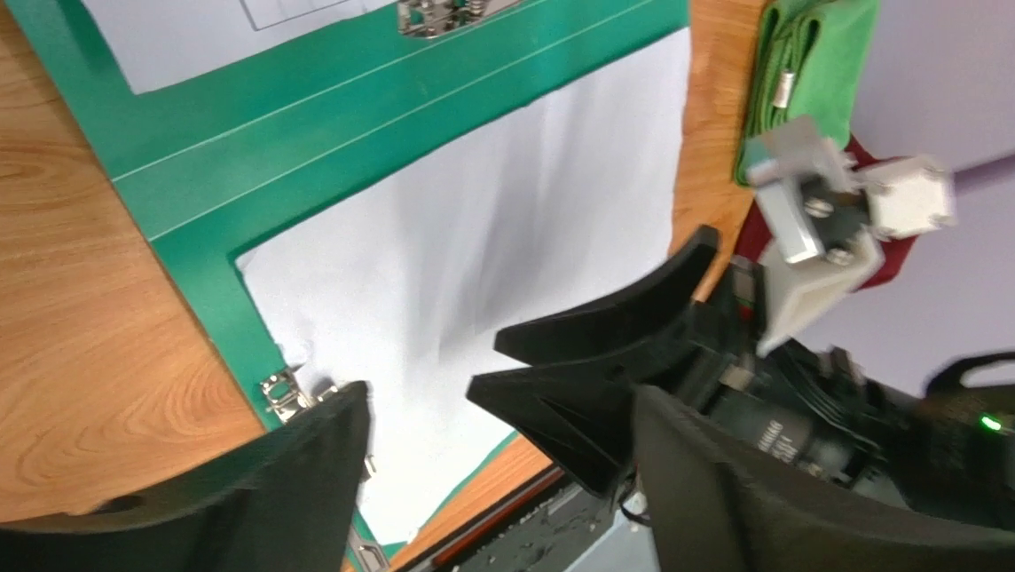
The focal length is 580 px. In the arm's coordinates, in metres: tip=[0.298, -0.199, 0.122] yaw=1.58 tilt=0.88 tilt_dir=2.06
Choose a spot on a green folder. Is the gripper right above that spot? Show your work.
Green folder: at (237, 149)
Going straight down, the gripper lands at: (282, 272)
Offset right in the image: about -0.009 m
Offset up in the image: about 0.047 m
Image right, in the arm's axes = (cos(yaw), sin(yaw)) = (cos(1.58), sin(1.58)) = (-0.009, 1.000)
Image up, in the arm's axes = (-sin(yaw), cos(yaw)) = (-1.000, -0.009)
Move = offset right * image right + offset up * image up = -0.009 * (-0.009, 1.000) + 0.047 * (-1.000, -0.009) = (-0.047, -0.009) m
Goal = tip + move = (0.298, -0.199) + (-0.047, -0.009) = (0.251, -0.208) m
Distance to move = sqrt((-0.047)^2 + (-0.009)^2) = 0.048 m
Lined up (within 0.02 m)? 0.048 >= 0.02, so no
